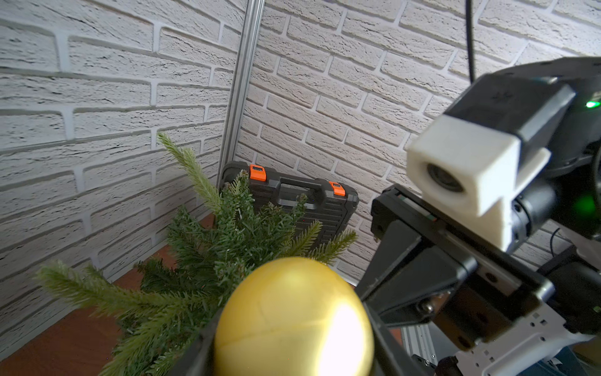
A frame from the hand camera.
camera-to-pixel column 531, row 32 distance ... 44.4 cm
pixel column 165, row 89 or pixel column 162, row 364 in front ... pixel column 162, row 364
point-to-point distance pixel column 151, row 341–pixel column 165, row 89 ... 44.9 cm
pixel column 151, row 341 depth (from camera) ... 17.1 cm
